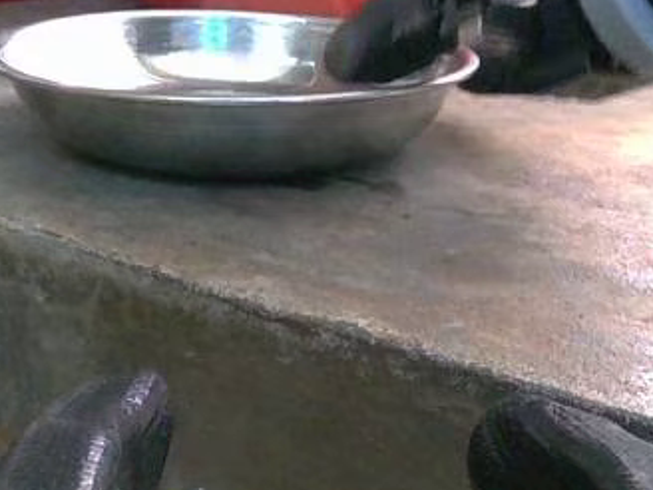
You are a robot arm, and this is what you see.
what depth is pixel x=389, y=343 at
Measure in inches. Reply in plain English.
Approximately 6.5 in.
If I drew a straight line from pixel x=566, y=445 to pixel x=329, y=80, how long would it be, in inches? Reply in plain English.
Around 10.3 in.
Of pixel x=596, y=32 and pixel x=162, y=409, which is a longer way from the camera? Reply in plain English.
That's pixel x=596, y=32.
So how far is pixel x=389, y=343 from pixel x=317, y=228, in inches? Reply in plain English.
The distance is about 2.4 in.
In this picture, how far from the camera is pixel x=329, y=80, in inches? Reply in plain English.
It's roughly 13.0 in from the lens.
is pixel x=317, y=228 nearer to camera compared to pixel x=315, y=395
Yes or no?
No
